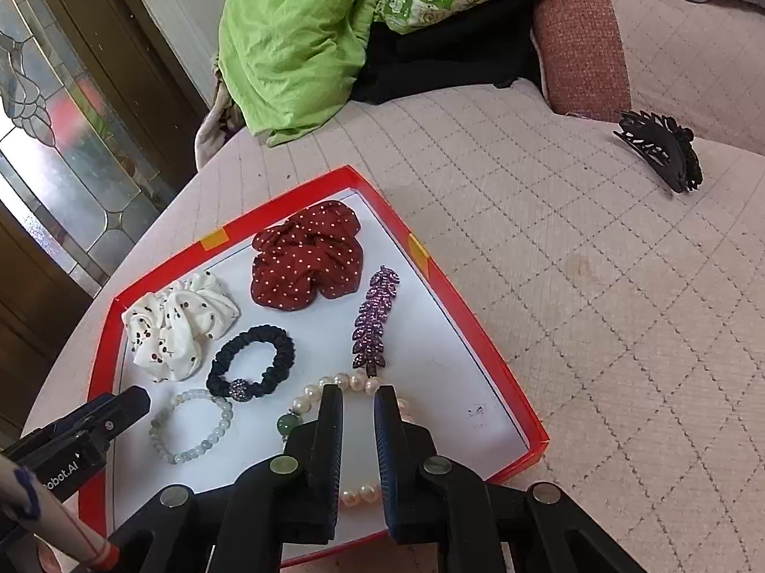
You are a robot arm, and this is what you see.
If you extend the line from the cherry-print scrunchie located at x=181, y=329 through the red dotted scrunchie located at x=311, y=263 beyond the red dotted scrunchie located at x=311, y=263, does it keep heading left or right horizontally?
right
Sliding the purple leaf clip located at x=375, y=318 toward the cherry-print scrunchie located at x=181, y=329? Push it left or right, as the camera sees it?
left
